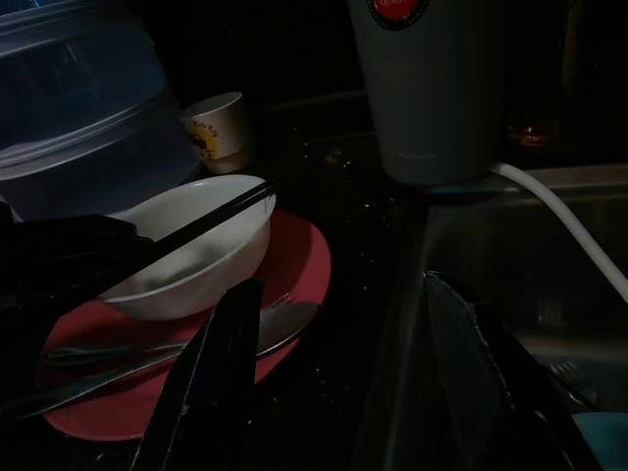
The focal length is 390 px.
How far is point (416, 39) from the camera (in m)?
0.277
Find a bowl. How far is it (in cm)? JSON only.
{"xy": [183, 284], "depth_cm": 23.1}
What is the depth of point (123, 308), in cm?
24.4
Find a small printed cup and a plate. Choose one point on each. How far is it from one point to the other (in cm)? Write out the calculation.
Small printed cup: pixel (217, 122), depth ~ 45.8 cm
Plate: pixel (295, 265), depth ~ 28.3 cm
Gap in the image plane ~ 18.0 cm
Depth gap = 45.8 - 28.3 = 17.5 cm
Total distance = sqrt(gap in the image plane**2 + depth gap**2) = sqrt(18.0**2 + 17.5**2) = 25.1 cm
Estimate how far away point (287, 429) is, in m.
0.194
